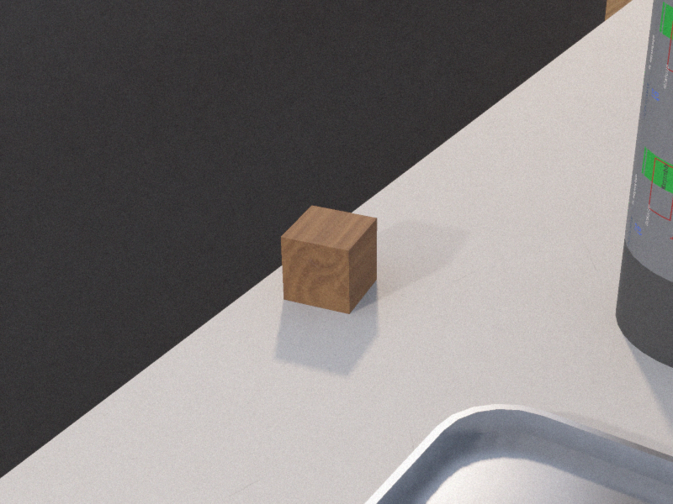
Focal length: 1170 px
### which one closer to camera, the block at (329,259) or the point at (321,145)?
The block at (329,259).

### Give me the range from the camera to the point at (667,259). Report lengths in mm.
472 mm.

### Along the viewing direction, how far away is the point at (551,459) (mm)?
436 mm.

